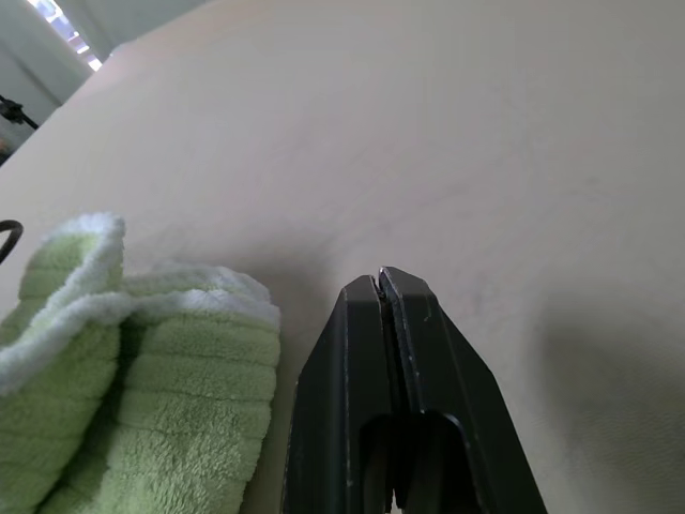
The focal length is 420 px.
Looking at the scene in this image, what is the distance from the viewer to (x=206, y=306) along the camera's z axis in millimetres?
123

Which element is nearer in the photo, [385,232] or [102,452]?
[102,452]

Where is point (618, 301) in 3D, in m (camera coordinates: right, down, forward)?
(0.079, 0.013, 0.118)

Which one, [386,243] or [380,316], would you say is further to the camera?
[386,243]

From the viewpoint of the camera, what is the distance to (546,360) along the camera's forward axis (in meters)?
0.117

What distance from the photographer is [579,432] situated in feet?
0.340

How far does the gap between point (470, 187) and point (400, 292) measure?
0.106m

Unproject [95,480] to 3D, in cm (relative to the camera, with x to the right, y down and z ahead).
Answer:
(-6.6, 6.1, 11.4)

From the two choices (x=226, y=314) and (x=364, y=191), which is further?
(x=364, y=191)

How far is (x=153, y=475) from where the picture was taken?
0.107m

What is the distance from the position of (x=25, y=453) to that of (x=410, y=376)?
0.345ft

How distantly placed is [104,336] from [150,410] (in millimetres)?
25

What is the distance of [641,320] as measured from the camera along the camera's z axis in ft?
0.370

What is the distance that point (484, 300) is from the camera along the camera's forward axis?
0.136 m

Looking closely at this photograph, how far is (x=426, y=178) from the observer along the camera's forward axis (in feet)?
0.603

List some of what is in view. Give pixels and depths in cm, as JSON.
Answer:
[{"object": "towel", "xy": [128, 406], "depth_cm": 11.7}]

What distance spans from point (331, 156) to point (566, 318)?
0.477 ft

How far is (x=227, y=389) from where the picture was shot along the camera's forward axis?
122 mm
